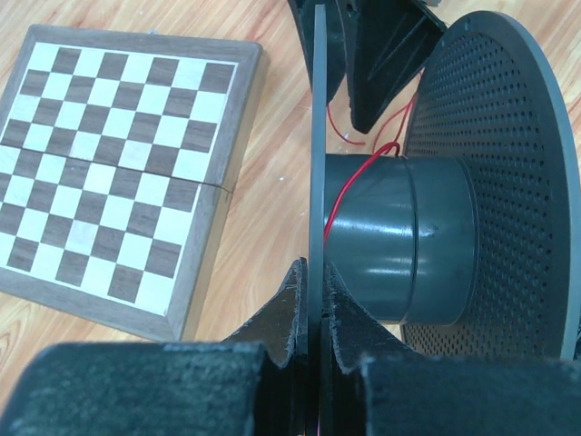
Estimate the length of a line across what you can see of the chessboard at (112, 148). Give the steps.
Physical span ≈ 28.3 cm
Endpoints: (64, 310), (146, 35)
Span in pixels = √((146 − 64)² + (310 − 35)²) = 287 px
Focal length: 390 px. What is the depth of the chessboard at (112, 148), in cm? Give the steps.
Distance = focal length × physical span / span in pixels = 390 × 28.3 / 287 = 38.5 cm
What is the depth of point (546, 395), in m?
0.032
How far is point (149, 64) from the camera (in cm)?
39.2
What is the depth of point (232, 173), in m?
0.364
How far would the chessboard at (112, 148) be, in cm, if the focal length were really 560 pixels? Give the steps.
Distance = focal length × physical span / span in pixels = 560 × 28.3 / 287 = 55.2 cm
